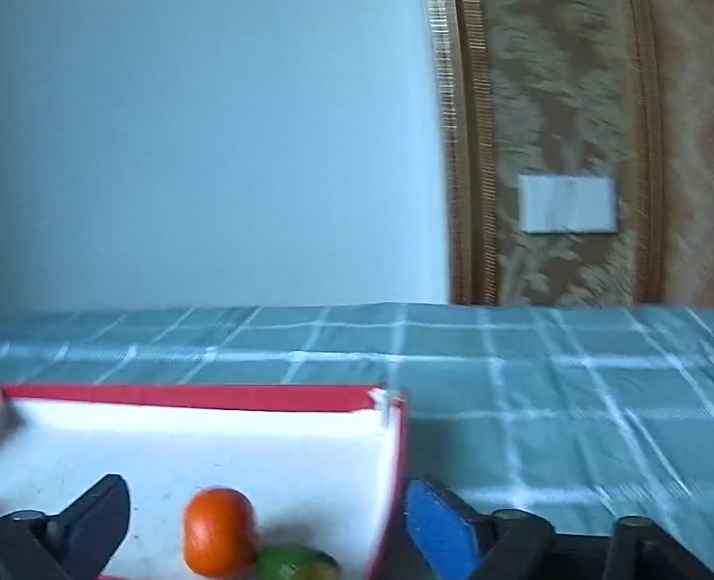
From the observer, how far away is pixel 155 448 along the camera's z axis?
1.197 ft

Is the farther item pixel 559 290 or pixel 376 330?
pixel 559 290

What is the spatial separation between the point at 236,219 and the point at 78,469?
61.7 cm

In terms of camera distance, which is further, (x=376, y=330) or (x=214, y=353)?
(x=376, y=330)

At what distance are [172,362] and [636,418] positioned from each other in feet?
1.391

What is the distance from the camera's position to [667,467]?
12.71 inches

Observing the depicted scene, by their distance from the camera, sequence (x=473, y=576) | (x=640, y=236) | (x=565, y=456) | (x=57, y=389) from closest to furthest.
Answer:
(x=473, y=576), (x=565, y=456), (x=57, y=389), (x=640, y=236)

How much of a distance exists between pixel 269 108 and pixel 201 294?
32.5 centimetres

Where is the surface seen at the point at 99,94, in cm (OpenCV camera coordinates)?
(-40.8, -33.2, 83.6)

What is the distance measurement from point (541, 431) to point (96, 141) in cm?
80.2

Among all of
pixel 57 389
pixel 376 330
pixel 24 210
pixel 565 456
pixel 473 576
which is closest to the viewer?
pixel 473 576

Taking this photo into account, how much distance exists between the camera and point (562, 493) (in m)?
0.308

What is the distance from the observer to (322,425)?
37.9cm

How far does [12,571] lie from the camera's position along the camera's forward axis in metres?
0.062

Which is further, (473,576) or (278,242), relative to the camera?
(278,242)

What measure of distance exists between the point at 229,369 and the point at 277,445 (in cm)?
16.6

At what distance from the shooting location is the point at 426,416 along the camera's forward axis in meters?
0.414

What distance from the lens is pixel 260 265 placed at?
3.040ft

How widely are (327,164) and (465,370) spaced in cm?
51.5

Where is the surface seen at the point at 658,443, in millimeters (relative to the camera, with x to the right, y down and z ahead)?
(214, 99, 350)

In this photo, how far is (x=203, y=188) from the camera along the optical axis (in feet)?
2.922

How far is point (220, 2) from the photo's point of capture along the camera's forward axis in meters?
0.831

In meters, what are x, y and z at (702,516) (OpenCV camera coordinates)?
(0.204, 0.121, 0.267)
